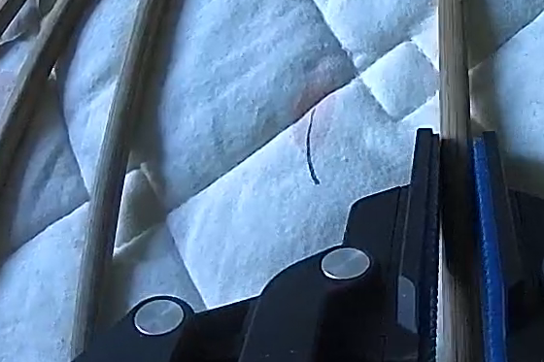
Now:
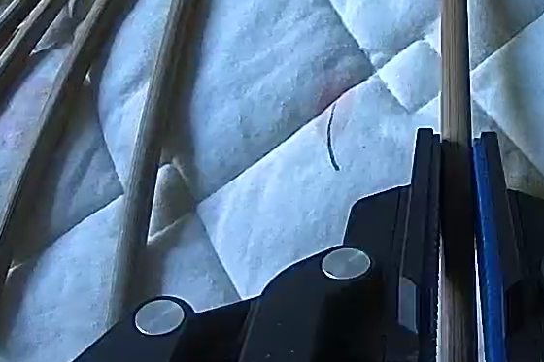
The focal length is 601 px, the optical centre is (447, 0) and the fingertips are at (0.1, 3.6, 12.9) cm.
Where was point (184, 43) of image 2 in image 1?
[155, 38]
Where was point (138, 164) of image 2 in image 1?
[104, 169]
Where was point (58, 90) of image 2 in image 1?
[22, 86]
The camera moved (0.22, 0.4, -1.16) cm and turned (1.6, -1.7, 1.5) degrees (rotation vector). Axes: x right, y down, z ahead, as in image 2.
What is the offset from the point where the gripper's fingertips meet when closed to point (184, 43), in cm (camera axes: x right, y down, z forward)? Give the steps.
Match in image 1: (155, 38)
Lens distortion: significant, but it mostly cancels in the depth
With the camera's turn undone = (155, 38) rotated by (-1.6, 1.7, -1.5) degrees = (177, 62)
Disparity in y = 62 - 43 = 19 px
Pixels from centre = 62 - 0 = 62 px
Depth = (focal length × move down - pixels from centre × move ahead) / disparity = (601 × 0.4 - 62 × (-1.16)) / 19 = (240.4 - (-71.92)) / 19 = 312.32 / 19 = 16.4 cm
Right of the camera ≈ -7.7 cm
Down from the camera ≈ 1.3 cm
From the fingertips = (right, down, depth) - fingertips = (-7.7, 1.3, 16.4) - (0.1, 3.6, 12.9) = (-7.8, -2.3, 3.5) cm
Would closing now pinch that exact spot? no
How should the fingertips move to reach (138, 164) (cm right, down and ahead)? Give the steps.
Match in image 1: (104, 169)
Lens distortion: too large to triangulate
Depth ≈ 13.2 cm
Right of the camera ≈ -7.7 cm
Down from the camera ≈ 4.1 cm
From the fingertips = (right, down, depth) - fingertips = (-7.7, 4.1, 13.2) - (0.1, 3.6, 12.9) = (-7.8, 0.5, 0.3) cm
Would closing now pinch that exact spot? no
